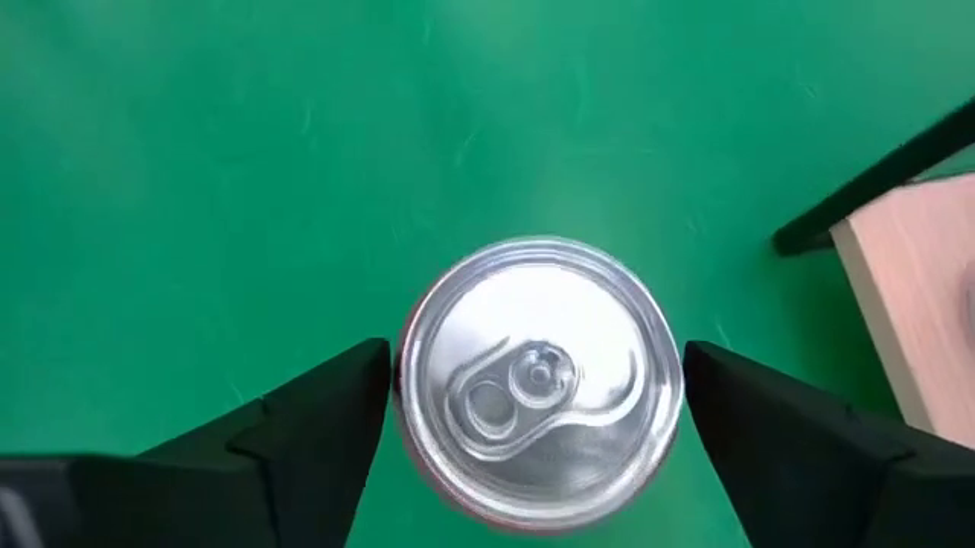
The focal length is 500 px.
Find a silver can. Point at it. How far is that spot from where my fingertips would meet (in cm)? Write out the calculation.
Where the fingertips would meet: pixel (539, 361), depth ~ 10.9 cm
Silver can: pixel (540, 379), depth ~ 9.7 cm
Forward = object depth - fingertip depth = 9.7 - 10.9 = -1.2 cm
Right of the fingertips ~ -0.1 cm
Down from the fingertips ~ 0.2 cm
Distance = sqrt(forward**2 + right**2 + down**2) = sqrt((-1.2)**2 + (-0.1)**2 + 0.2**2) = 1.2 cm
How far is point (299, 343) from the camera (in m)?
0.228
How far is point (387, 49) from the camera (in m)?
0.269
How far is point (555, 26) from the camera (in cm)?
27.0
